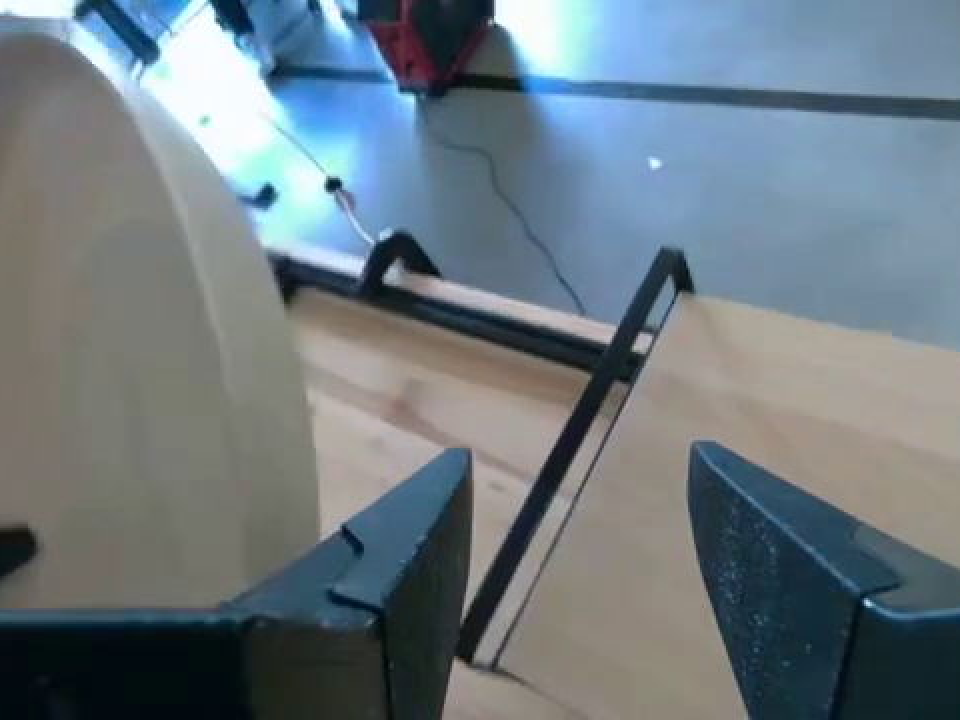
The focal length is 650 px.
Q: I need the approach-axis distance from the fingertips to the beige plate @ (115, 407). Answer in millimetres. Digits only.
A: 82
Q: Does the end effector need a leftward or rightward shift to align with the beige plate?
A: left
